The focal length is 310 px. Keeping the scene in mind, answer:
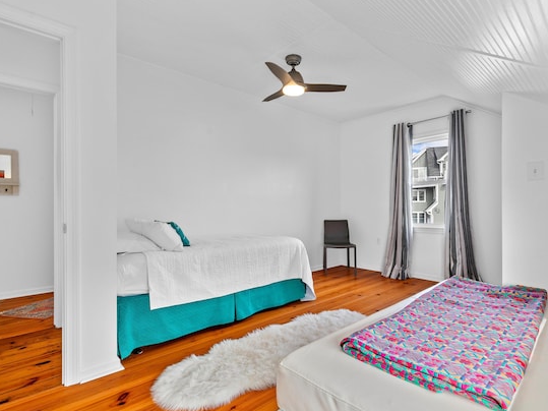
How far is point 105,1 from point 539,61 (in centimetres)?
264

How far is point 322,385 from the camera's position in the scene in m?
1.11

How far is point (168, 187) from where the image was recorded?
142 inches

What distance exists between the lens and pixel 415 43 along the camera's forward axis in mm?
2194

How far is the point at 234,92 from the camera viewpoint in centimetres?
419

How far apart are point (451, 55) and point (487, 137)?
2.26 m

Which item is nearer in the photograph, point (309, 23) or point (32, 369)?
point (32, 369)

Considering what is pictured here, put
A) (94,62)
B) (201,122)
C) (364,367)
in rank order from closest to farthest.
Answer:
(364,367)
(94,62)
(201,122)

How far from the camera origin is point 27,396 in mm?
1822

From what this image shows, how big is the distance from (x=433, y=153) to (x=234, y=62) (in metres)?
3.22

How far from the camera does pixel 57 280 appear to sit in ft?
9.39

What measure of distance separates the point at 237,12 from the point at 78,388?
286 centimetres

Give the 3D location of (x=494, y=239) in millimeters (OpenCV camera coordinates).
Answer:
(2830, 434, 3799)

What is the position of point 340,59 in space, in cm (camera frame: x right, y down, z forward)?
(70, -155, 321)

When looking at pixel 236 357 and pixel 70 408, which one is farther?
pixel 236 357

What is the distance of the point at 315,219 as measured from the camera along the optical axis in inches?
207

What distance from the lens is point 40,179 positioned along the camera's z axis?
396 centimetres

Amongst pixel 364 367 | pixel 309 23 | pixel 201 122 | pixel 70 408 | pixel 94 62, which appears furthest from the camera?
pixel 201 122

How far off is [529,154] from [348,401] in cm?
258

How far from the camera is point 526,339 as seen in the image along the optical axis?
1.24 meters

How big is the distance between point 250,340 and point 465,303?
1.54 meters

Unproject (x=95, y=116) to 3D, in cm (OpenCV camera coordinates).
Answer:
(-115, -58, 203)

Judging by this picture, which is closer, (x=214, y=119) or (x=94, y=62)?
(x=94, y=62)
